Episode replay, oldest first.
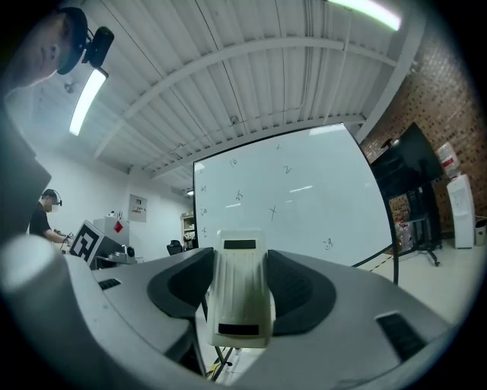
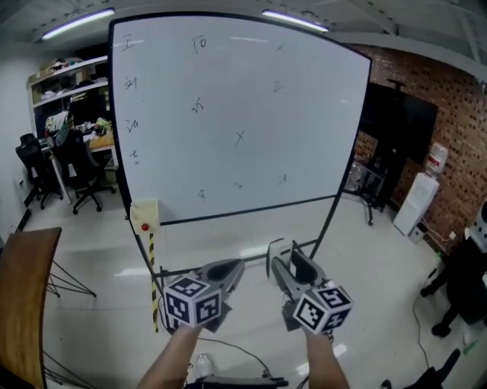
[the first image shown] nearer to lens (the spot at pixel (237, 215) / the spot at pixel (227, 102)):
the spot at pixel (237, 215)
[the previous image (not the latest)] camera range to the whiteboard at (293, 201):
0.59 metres
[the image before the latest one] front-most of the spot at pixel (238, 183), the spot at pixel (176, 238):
the spot at pixel (238, 183)
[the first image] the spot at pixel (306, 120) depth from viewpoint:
1.88 metres
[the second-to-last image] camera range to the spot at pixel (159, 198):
2.79 metres
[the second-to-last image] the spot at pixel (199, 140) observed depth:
2.06 metres
